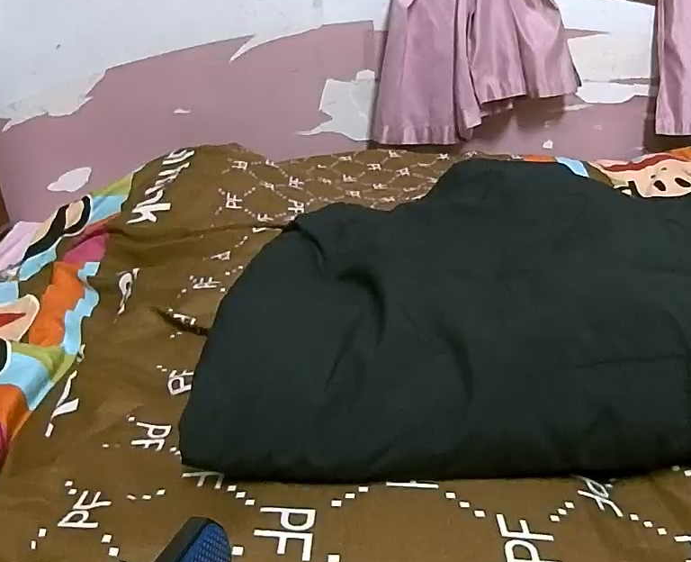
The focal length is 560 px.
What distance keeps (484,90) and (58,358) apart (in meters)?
1.000

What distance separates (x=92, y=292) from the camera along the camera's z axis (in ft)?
2.371

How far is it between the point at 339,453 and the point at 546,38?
4.021ft

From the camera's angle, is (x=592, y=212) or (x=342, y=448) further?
(x=592, y=212)

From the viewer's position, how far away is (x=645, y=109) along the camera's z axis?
129.8cm

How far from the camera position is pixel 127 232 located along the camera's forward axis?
0.839 m

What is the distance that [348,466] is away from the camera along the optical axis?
23.8 centimetres

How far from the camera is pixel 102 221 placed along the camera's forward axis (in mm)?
935

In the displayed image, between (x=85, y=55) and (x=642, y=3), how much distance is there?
1391 mm

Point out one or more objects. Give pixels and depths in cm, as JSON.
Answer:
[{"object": "large black padded garment", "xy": [544, 326], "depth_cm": 26.0}]

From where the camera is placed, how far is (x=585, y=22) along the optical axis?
1.206 metres

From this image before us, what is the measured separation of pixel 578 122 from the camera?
130.6cm

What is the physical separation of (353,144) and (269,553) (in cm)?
117.6

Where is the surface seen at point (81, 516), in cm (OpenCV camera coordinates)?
(-13.2, 10.4, 22.6)

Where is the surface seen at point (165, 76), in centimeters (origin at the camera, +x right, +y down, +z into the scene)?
(-43.3, -48.1, 118.5)

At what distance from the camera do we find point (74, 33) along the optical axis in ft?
3.638

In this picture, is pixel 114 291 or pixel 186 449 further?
pixel 114 291

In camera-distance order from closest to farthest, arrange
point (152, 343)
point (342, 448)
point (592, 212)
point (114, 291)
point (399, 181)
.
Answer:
point (342, 448) → point (592, 212) → point (152, 343) → point (114, 291) → point (399, 181)
